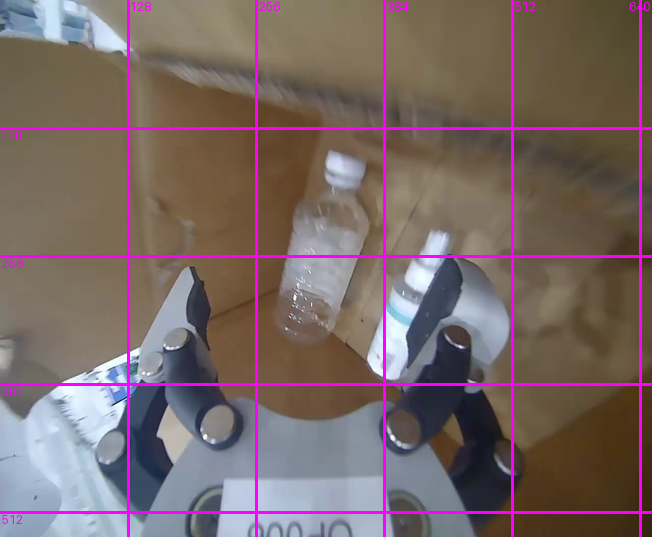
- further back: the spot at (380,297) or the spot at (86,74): The spot at (380,297)
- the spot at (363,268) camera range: 24.1 cm
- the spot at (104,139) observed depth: 12.3 cm
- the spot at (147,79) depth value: 12.2 cm
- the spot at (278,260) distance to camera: 28.8 cm
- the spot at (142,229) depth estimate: 16.3 cm
